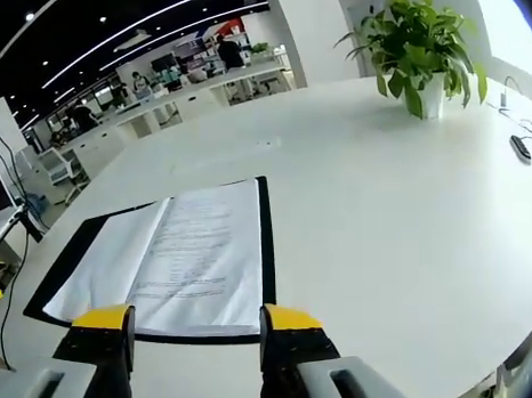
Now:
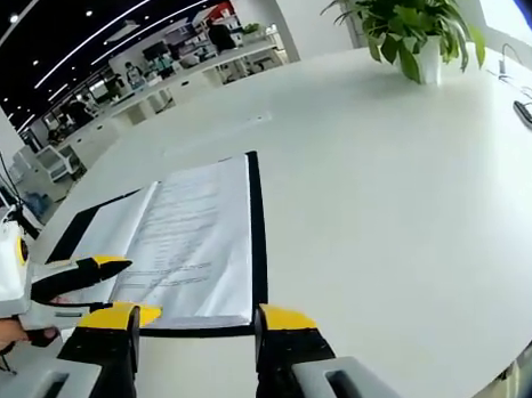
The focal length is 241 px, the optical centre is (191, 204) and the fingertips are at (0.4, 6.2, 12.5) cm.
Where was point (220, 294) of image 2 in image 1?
[234, 307]
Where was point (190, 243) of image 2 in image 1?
[204, 259]
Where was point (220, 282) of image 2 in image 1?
[235, 296]
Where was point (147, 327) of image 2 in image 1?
[165, 335]
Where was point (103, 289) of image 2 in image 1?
[116, 296]
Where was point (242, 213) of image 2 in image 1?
[254, 234]
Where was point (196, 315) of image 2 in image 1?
[213, 324]
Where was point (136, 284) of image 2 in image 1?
[152, 294]
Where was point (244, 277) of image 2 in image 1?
[256, 292]
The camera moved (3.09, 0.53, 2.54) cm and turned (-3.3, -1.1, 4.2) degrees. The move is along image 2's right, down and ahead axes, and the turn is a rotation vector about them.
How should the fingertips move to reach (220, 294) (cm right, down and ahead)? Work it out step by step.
In image 1: (234, 307)
Lens distortion: too large to triangulate
Depth by eye ≈ 21.8 cm
Right of the camera ≈ 2.8 cm
Down from the camera ≈ 8.6 cm
Offset = (right, down, depth) - fingertips = (2.8, 8.6, 21.8) - (0.4, 6.2, 12.5) = (2.4, 2.4, 9.3) cm
If I closed now, would that point be between the fingertips? no
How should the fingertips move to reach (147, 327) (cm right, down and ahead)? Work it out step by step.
In image 1: (165, 335)
Lens distortion: too large to triangulate
Depth by eye ≈ 23.5 cm
Right of the camera ≈ -4.7 cm
Down from the camera ≈ 13.4 cm
Offset = (right, down, depth) - fingertips = (-4.7, 13.4, 23.5) - (0.4, 6.2, 12.5) = (-5.1, 7.2, 11.0) cm
If I closed now, would that point be between the fingertips? no
